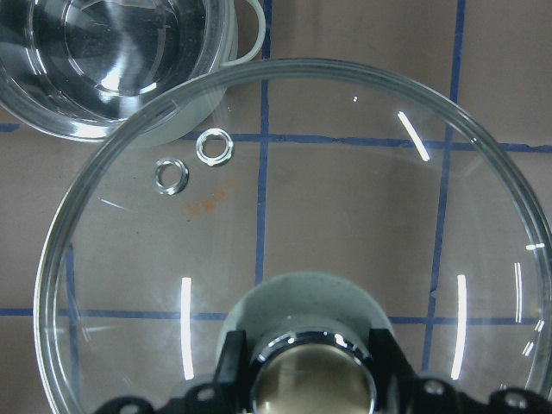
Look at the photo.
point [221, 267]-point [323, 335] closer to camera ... Point [323, 335].
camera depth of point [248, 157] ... 50.4 centimetres.
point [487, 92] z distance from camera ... 50.3 centimetres.
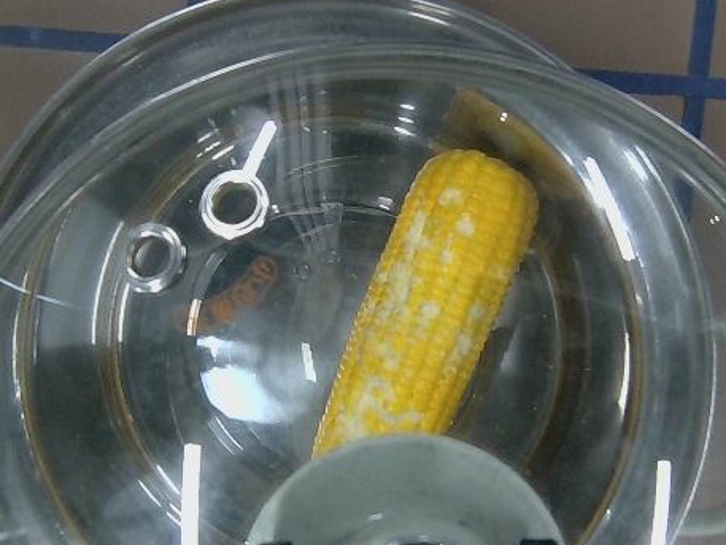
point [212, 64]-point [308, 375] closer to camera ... Point [212, 64].
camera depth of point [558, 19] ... 35.8 centimetres.
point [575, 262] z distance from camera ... 25.8 centimetres.
